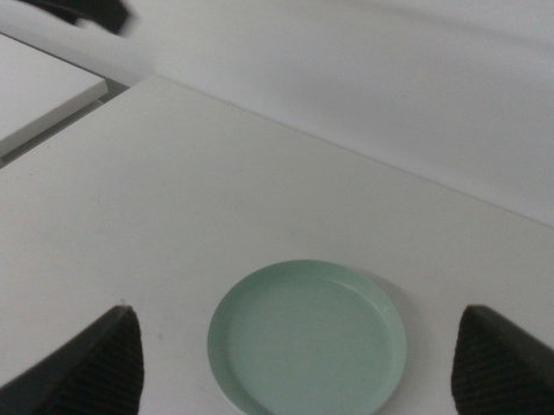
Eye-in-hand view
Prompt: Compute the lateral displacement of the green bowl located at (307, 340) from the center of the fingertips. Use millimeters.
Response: 29 right

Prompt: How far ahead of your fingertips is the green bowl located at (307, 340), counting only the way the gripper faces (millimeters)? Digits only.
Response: 337

